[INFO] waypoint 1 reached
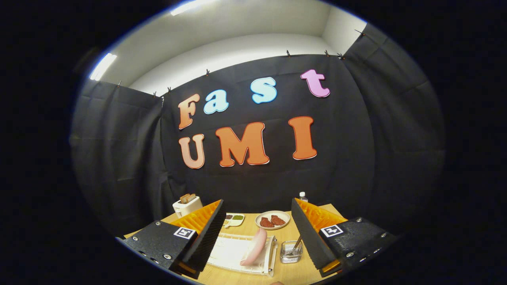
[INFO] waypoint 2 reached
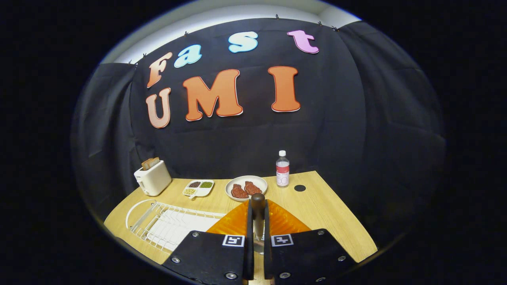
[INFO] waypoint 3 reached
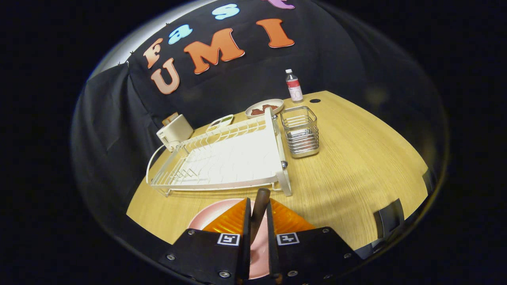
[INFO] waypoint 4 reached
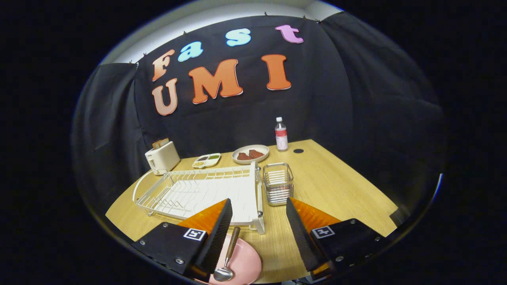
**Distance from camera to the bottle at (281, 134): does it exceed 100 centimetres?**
No

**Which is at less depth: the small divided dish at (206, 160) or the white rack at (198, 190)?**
The white rack

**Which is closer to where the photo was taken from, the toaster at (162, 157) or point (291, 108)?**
The toaster at (162, 157)

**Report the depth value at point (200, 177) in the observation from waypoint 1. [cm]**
90.7 centimetres

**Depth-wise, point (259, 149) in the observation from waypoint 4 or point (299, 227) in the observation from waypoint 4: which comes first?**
Point (299, 227) in the observation from waypoint 4

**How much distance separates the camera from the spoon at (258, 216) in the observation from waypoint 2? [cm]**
11.1 centimetres

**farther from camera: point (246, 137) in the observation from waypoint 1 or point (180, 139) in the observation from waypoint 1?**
Point (180, 139) in the observation from waypoint 1

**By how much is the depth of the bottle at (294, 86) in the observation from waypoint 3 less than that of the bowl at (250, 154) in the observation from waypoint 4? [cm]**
15.9 centimetres

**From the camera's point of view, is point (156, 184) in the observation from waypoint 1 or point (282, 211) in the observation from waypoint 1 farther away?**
Point (156, 184) in the observation from waypoint 1

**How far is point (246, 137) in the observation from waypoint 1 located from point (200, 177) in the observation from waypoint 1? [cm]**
50.5 centimetres

